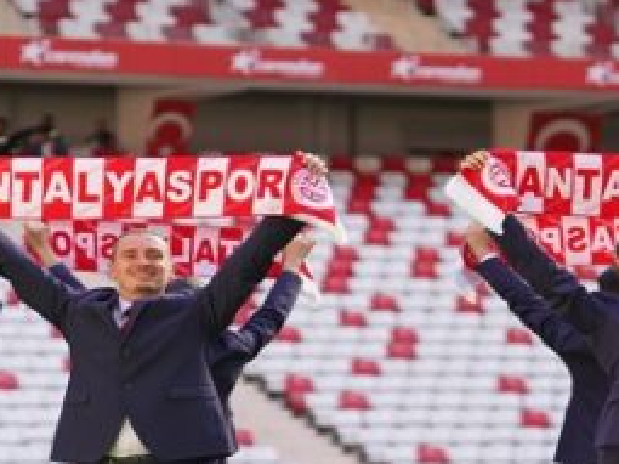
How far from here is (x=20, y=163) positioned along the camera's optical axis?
1435 cm

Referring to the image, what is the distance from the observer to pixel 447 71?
134 ft

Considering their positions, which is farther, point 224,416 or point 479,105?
point 479,105

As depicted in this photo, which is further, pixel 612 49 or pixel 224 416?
pixel 612 49

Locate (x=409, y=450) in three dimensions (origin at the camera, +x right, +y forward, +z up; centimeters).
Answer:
(101, 3599, -222)

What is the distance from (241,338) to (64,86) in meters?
28.9

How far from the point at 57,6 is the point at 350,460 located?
7.49 meters

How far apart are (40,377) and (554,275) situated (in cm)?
2274

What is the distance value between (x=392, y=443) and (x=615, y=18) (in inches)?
349

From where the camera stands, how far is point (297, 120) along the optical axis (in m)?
43.7

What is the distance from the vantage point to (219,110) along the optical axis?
4346 centimetres

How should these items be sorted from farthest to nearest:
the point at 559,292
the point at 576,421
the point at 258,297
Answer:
1. the point at 258,297
2. the point at 576,421
3. the point at 559,292

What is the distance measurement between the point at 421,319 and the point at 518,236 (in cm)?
2501

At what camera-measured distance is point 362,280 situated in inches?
1530

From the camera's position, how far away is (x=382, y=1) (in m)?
42.6

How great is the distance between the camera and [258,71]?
40122 mm

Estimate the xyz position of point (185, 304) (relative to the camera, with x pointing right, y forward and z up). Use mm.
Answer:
(-466, 13380, -275)

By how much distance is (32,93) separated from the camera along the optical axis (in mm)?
42273

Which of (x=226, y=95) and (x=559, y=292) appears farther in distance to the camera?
(x=226, y=95)

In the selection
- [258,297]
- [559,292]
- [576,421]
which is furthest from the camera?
[258,297]

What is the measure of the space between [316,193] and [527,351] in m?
25.3

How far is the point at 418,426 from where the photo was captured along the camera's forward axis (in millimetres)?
36361

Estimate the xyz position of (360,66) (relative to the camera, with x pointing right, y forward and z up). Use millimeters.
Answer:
(582, 40435, 1882)
